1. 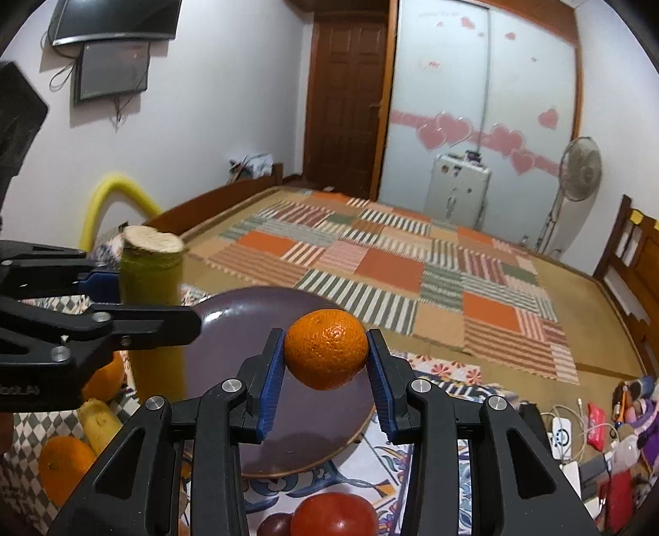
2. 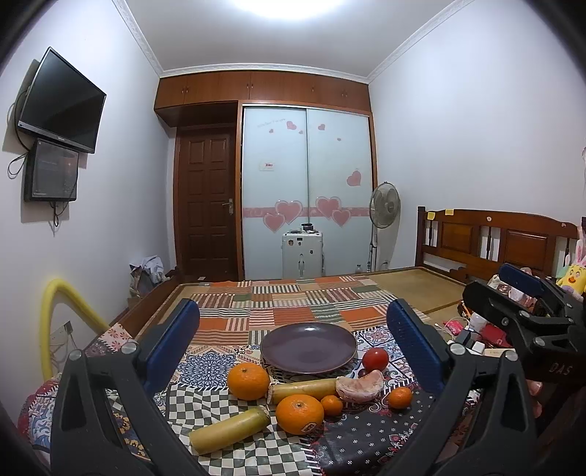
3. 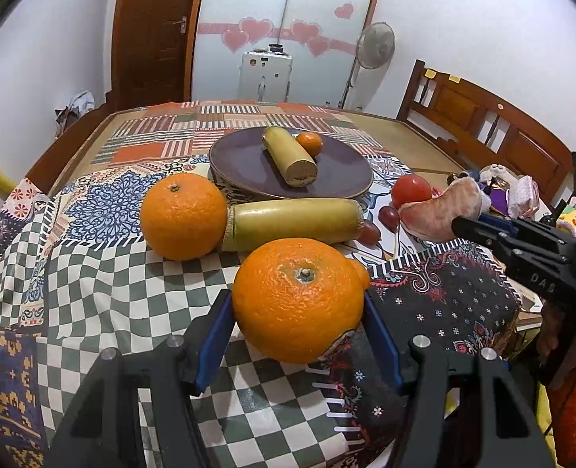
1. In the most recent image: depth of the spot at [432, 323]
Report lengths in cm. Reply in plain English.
About 15.7 cm.
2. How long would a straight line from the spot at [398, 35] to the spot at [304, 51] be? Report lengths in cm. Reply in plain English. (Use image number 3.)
Looks like 83.2 cm.
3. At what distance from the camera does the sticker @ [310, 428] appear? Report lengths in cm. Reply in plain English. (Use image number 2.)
I'd say 20.1 cm.
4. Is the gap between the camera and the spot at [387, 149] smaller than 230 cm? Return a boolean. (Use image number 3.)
true
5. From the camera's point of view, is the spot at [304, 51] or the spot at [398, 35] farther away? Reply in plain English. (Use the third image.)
The spot at [304, 51] is further away.
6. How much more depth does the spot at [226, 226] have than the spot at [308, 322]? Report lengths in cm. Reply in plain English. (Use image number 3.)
Depth difference is 8.1 cm.
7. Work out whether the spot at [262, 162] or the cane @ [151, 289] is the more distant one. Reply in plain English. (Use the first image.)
The spot at [262, 162] is the more distant one.
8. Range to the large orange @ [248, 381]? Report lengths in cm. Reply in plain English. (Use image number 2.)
Around 27.7 cm.
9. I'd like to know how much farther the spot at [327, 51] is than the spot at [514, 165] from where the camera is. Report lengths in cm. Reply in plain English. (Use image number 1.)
Roughly 52.4 cm.
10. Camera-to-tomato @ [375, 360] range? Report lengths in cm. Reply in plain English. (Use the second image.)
32.8 cm from the camera.
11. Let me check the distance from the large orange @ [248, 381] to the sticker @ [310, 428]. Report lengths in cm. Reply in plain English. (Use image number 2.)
Roughly 11.8 cm.
